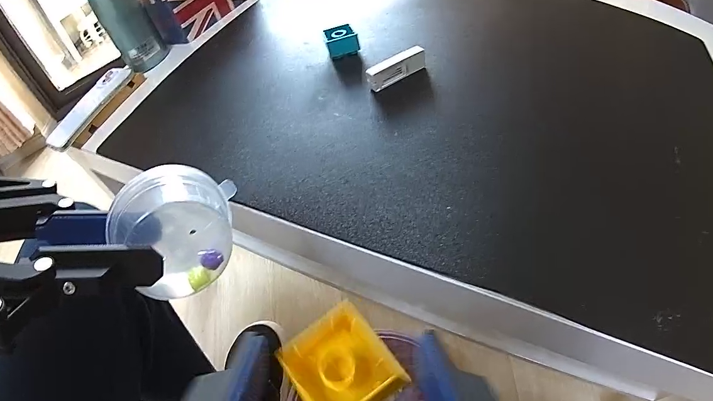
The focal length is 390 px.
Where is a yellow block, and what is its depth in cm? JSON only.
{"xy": [342, 374], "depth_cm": 11.0}
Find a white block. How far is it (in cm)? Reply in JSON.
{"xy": [397, 69], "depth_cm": 29.7}
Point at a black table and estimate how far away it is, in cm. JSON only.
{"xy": [527, 141], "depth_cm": 24.2}
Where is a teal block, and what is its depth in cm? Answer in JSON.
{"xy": [340, 41], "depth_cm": 32.7}
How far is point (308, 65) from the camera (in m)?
0.352
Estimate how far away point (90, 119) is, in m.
0.397
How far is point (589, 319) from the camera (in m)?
0.172
